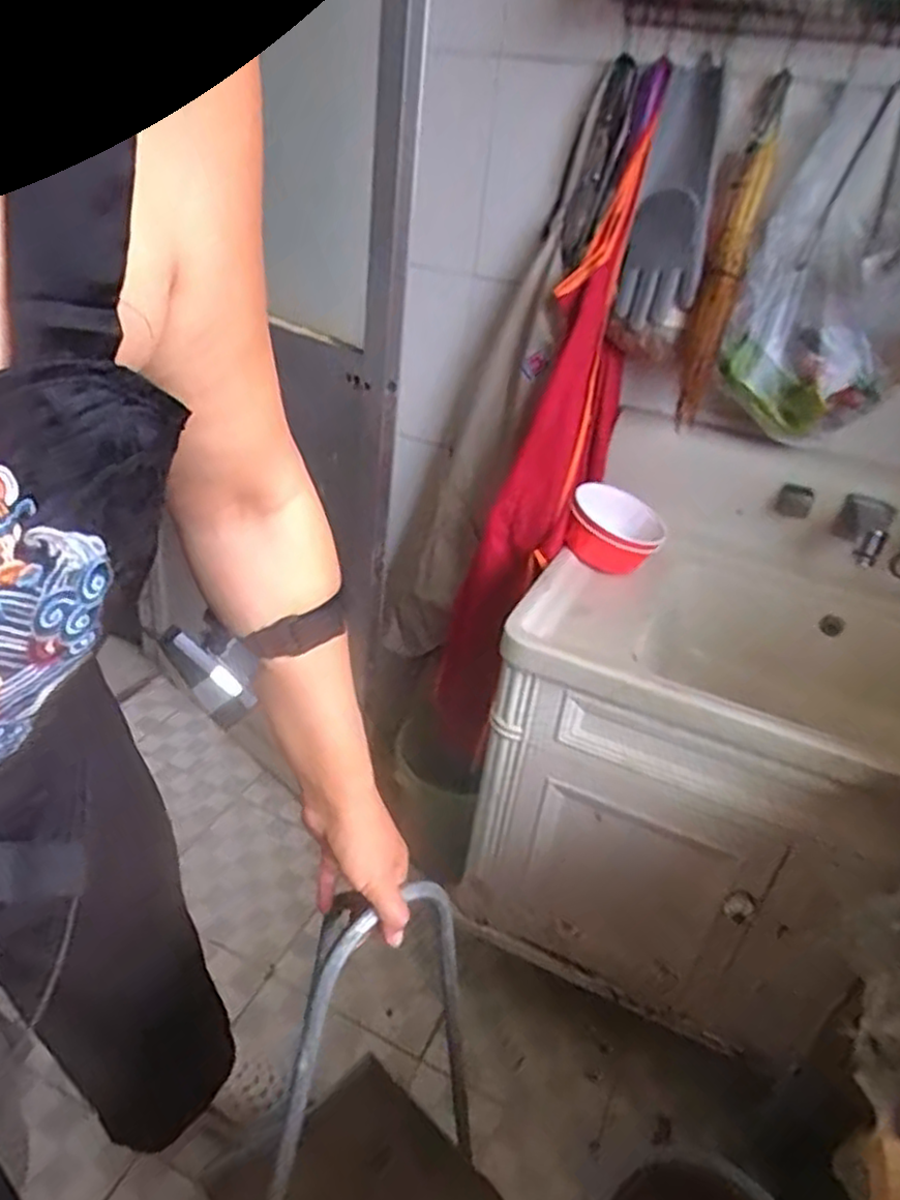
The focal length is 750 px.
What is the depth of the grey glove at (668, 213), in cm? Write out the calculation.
Edges: (708, 64), (648, 330)
Actual size ≈ 37.9 cm
Size in pixels = √((708 - 648)² + (330 - 64)²) = 273 px
Depth = focal length × actual size / size in pixels = 750 × 37.9 / 273 = 104.1 cm
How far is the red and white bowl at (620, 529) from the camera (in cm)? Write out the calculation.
Edges: (564, 536), (665, 536)
Actual size ≈ 14.9 cm
Size in pixels = 665 - 564 = 101 px
Depth = focal length × actual size / size in pixels = 750 × 14.9 / 101 = 110.6 cm
